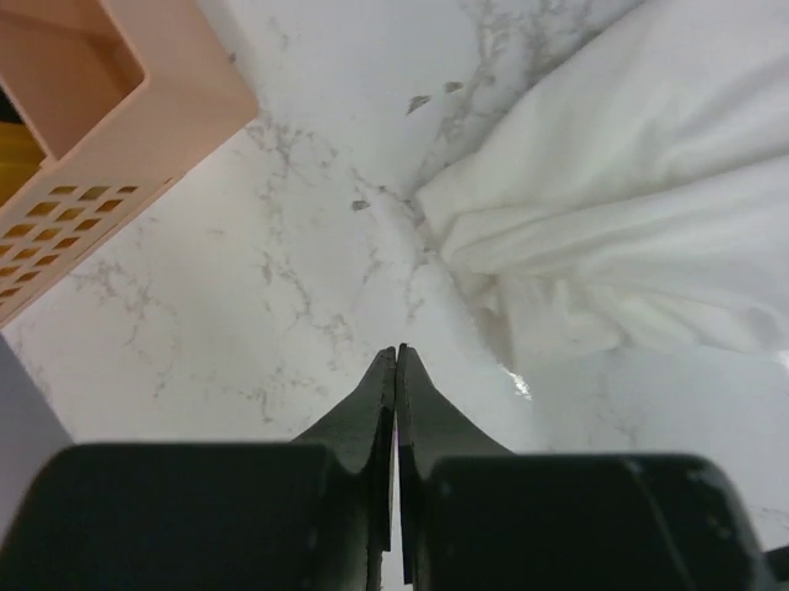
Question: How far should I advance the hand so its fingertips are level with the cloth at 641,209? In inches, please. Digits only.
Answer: 3.6

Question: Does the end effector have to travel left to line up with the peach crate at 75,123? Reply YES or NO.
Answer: YES

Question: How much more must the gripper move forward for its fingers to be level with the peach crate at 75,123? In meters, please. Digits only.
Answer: 0.124

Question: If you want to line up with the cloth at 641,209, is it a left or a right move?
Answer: right

